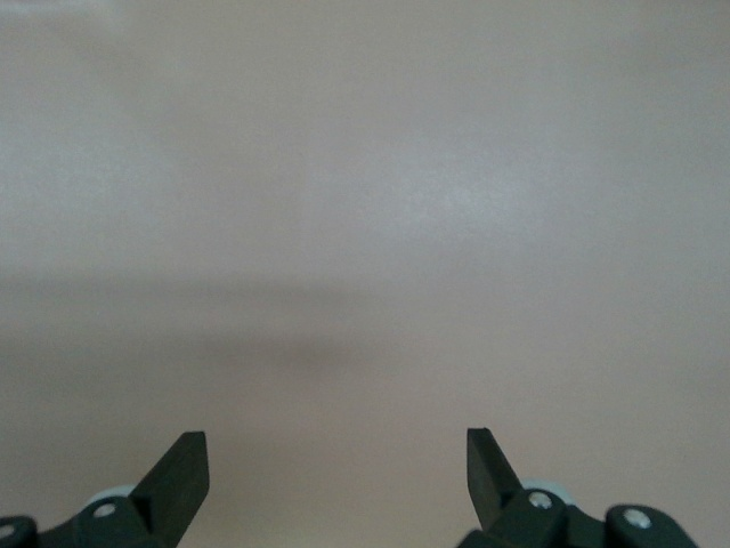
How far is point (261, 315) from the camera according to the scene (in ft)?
2.043

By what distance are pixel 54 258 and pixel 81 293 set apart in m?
0.063

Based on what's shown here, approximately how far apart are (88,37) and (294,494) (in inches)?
27.76

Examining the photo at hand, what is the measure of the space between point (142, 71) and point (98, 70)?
61mm

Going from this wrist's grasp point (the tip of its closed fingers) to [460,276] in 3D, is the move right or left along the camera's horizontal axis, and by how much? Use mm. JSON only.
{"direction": "right", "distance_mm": 138}

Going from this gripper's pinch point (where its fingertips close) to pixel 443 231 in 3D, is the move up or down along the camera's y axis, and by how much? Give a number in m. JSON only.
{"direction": "up", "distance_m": 0.121}

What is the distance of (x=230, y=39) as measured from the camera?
594 mm

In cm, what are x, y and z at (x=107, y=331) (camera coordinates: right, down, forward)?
(-37.4, 8.0, 63.0)

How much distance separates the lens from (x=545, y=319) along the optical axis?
0.611 m

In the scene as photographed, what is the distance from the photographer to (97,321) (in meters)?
0.629

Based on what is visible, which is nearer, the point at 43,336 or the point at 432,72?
the point at 432,72

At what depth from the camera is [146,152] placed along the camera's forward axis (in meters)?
0.609

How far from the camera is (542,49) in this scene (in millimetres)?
581

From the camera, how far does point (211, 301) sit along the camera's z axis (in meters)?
0.623

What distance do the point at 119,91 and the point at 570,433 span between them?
79.2 centimetres

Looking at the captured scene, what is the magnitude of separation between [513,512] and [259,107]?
60.0cm

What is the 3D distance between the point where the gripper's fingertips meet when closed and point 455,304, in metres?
0.469

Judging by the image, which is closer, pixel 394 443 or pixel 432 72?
pixel 432 72

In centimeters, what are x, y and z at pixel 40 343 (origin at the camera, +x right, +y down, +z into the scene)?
(-47.5, 9.8, 63.5)

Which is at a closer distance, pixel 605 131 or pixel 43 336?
pixel 605 131

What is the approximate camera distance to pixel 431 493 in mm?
636

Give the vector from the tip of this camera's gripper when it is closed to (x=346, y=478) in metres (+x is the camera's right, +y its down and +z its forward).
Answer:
(-0.021, 0.235, 0.474)

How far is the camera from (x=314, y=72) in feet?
1.946

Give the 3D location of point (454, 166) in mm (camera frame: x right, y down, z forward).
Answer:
(118, -149, 598)

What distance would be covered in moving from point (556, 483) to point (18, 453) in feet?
2.591
